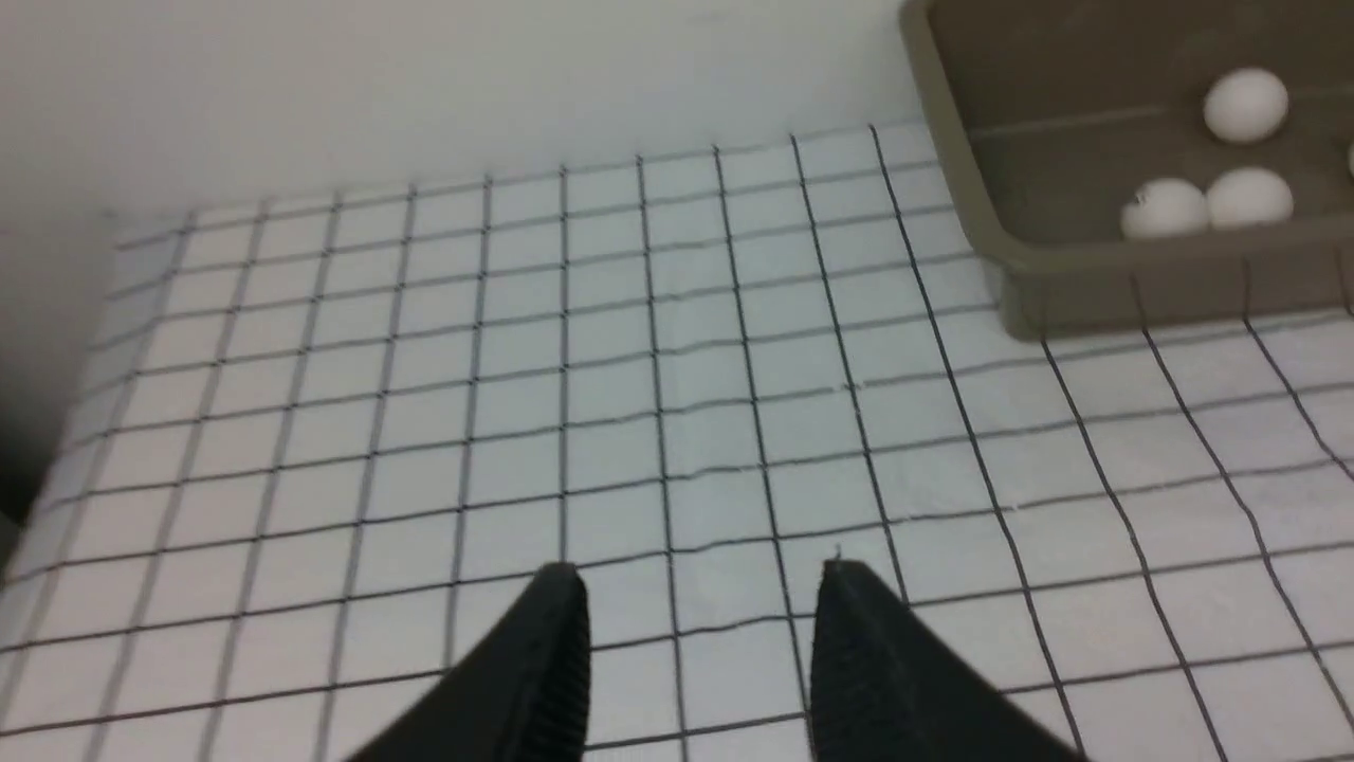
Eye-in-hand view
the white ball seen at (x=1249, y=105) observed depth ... 0.506 m.
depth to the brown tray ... 0.547 m.
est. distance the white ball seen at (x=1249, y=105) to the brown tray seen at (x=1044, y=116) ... 0.101 m.
